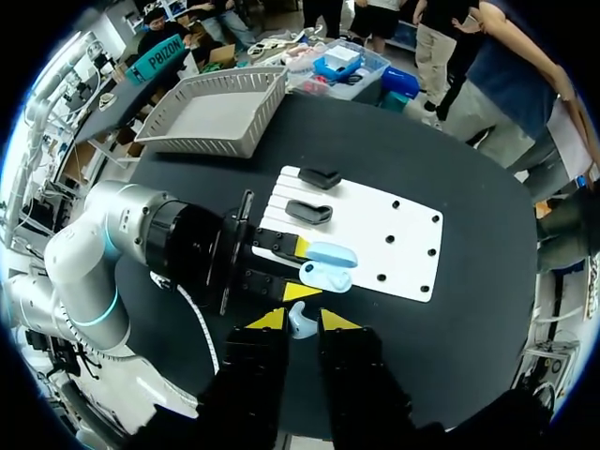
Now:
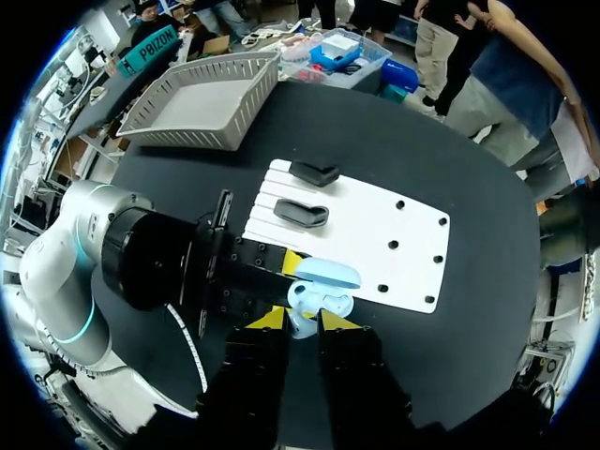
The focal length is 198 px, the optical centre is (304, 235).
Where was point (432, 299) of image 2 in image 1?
[427, 288]
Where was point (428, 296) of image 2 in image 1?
[424, 286]
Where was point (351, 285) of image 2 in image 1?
[349, 264]
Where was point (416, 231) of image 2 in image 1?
[411, 227]
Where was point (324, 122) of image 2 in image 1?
[328, 132]
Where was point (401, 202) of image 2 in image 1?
[397, 202]
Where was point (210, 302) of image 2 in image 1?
[233, 281]
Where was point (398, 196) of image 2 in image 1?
[394, 197]
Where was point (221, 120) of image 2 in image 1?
[237, 131]
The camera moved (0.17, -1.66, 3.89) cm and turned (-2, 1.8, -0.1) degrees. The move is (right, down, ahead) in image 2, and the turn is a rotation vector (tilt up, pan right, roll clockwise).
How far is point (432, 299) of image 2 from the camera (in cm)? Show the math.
In image 1: (427, 288)
Lens distortion: too large to triangulate
Depth ≈ 23.3 cm
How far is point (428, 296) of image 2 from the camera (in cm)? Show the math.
In image 1: (424, 286)
Lens distortion: too large to triangulate
Depth ≈ 23.5 cm
